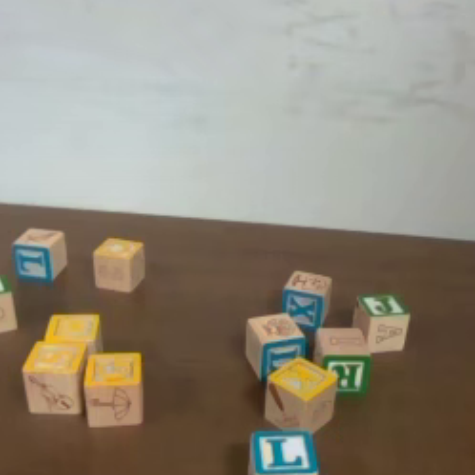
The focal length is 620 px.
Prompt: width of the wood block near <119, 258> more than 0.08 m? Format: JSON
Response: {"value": false}

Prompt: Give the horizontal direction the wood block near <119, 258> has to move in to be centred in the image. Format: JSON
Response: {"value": "right"}

